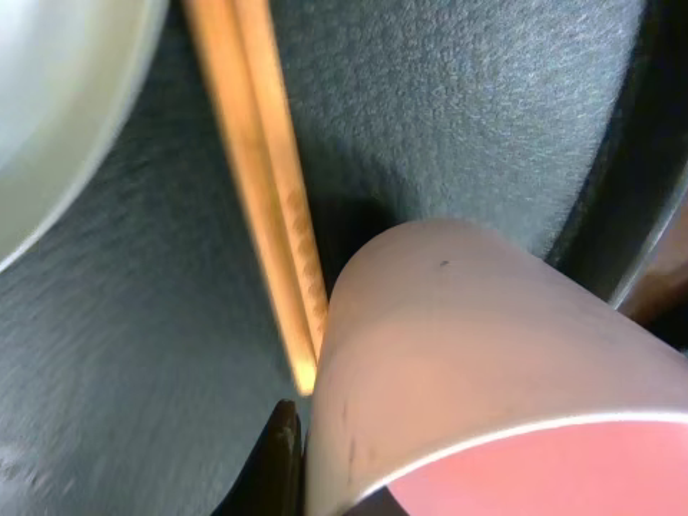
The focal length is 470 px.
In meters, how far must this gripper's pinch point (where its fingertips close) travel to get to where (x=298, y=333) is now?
0.045

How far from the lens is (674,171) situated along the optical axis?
0.150 meters

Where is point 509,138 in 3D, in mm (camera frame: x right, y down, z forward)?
(48, -35, 138)

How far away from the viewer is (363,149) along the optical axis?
0.398 ft

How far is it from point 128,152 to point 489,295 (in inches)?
3.14

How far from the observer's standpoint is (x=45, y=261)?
0.336ft

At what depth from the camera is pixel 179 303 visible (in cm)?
12.1

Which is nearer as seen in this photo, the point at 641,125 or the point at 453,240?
the point at 453,240

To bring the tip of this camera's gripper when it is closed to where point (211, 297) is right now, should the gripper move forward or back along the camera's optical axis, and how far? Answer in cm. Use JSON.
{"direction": "forward", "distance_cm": 3.0}

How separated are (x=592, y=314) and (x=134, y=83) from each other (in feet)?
0.308

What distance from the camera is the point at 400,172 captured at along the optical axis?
0.129m

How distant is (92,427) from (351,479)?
10.2 cm

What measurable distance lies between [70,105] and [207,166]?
3.0 cm

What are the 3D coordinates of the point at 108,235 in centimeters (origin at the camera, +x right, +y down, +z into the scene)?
(-5.5, -0.5, 10.6)

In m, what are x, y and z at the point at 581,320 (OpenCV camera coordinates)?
(0.036, 0.009, 0.072)

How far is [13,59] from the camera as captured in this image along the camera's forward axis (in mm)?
83

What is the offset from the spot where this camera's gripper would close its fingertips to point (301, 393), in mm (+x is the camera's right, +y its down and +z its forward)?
(-7, 11, 57)

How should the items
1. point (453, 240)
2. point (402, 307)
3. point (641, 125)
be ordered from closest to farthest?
point (402, 307) < point (453, 240) < point (641, 125)

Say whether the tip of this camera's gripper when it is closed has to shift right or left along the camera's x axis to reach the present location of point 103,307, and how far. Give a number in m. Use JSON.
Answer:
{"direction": "left", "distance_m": 0.054}

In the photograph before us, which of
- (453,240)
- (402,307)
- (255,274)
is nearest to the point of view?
(402,307)

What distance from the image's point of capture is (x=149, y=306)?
0.118m

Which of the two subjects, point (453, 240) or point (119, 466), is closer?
point (453, 240)

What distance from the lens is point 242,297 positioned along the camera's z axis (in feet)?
0.423

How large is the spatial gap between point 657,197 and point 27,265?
0.181 metres

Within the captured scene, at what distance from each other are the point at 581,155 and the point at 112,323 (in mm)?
148

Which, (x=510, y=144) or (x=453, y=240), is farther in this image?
(x=510, y=144)

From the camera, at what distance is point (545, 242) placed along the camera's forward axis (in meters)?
0.166
